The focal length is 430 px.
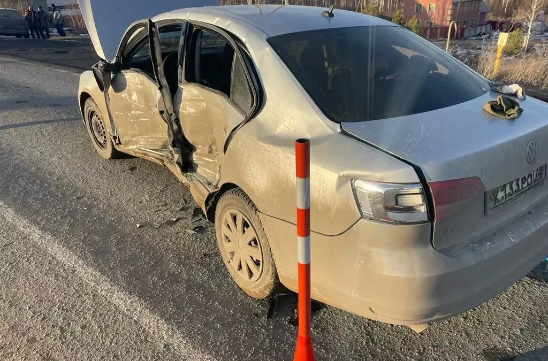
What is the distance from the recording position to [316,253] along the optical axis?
2.13 metres

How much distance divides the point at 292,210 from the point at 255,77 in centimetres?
90

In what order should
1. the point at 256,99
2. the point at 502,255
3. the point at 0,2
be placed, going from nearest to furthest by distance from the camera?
the point at 502,255, the point at 256,99, the point at 0,2

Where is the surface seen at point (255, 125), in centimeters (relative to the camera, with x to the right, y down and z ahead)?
(-11, -31, 249)

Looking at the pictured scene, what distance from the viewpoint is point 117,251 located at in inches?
129

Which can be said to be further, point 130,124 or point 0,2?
point 0,2

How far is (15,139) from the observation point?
575cm

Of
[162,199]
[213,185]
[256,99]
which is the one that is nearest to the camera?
[256,99]

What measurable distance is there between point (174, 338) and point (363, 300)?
1116 mm

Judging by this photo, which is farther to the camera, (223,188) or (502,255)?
(223,188)

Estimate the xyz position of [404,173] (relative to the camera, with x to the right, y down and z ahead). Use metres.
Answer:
(0.56, -0.03, 1.86)

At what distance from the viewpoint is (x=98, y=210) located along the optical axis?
391 cm

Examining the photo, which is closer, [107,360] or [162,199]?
[107,360]

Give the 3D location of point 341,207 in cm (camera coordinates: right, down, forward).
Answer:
(31, 12, 197)

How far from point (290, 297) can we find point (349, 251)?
92 cm

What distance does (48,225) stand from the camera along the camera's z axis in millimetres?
3652

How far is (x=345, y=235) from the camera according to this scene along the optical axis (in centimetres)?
199

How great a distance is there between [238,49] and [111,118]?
91.1 inches

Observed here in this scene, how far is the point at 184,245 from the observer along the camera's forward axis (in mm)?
3352

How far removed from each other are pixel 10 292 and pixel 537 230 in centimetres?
318

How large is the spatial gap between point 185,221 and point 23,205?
1.59 meters

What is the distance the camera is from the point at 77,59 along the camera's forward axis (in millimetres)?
12984

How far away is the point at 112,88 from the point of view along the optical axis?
4.30 meters
